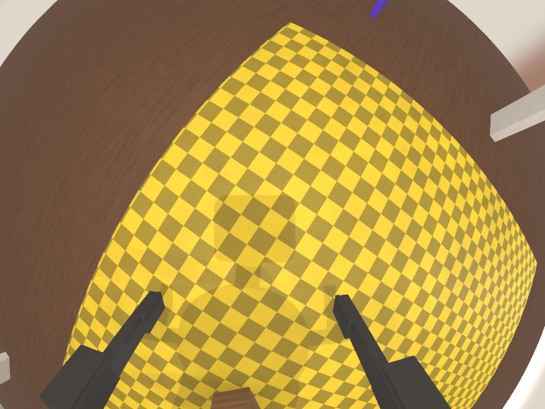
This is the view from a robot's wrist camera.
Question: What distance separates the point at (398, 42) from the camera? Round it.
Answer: It's roughly 52 in from the lens.

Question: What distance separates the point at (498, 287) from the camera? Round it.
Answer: It's roughly 6 in from the lens.

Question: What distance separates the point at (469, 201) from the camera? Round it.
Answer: It's roughly 7 in from the lens.

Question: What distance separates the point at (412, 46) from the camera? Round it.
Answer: It's roughly 53 in from the lens.

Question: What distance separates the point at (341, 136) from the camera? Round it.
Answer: It's roughly 6 in from the lens.

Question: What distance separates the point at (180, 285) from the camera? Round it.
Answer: It's roughly 5 in from the lens.

